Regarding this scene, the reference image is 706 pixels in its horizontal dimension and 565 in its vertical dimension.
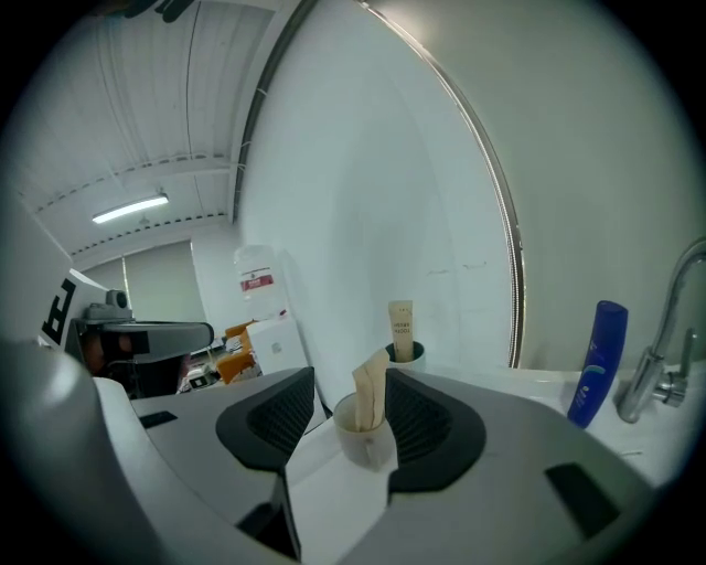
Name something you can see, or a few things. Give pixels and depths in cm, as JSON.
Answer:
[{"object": "cream tube", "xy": [399, 323], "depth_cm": 30.1}]

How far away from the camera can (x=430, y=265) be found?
0.313m

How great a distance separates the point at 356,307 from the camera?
52.6 centimetres

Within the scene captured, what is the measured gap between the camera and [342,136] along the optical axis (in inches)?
15.81

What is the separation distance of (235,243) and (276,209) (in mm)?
2931

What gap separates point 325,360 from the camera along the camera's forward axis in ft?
2.692

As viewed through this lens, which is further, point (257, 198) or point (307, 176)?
point (257, 198)

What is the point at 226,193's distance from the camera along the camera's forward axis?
2.248m

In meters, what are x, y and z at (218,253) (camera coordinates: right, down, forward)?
(-2.711, -0.648, 2.876)

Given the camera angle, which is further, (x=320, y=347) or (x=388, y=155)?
(x=320, y=347)

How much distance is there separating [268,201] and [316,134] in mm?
714

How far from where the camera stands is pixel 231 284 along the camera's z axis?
2.982m

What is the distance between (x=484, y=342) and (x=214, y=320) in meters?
3.937

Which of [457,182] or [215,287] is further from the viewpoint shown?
[215,287]

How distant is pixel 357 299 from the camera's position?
515 mm

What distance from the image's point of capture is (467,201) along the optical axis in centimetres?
23.0

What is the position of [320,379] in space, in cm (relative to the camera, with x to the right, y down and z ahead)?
(-19.2, 59.5, 96.1)

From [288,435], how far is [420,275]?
0.336 meters
